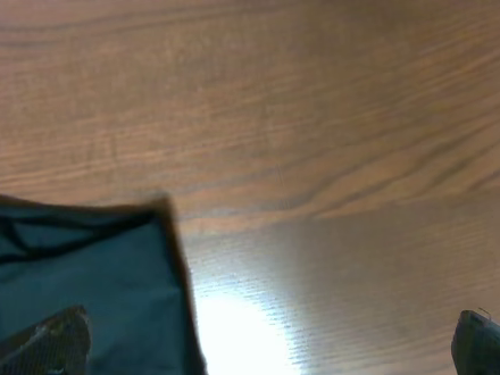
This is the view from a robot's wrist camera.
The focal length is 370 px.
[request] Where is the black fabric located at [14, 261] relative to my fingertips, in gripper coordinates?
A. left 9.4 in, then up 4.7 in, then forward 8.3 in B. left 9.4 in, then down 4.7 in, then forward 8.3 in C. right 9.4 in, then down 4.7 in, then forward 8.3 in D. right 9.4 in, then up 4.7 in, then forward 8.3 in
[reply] B. left 9.4 in, then down 4.7 in, then forward 8.3 in
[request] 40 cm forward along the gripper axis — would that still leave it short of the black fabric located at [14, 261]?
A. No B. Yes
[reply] A. No
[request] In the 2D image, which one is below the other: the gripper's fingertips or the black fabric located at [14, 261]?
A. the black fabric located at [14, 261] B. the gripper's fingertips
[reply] B. the gripper's fingertips
